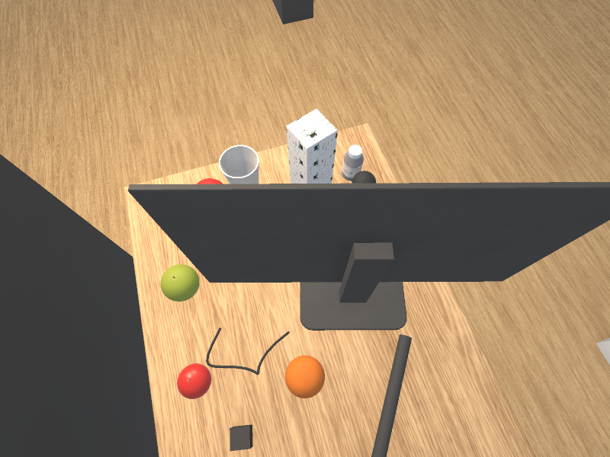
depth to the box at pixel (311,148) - 67.9 cm.
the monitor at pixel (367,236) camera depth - 49.9 cm.
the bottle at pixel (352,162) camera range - 82.2 cm.
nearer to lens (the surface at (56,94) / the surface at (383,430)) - The surface at (383,430).
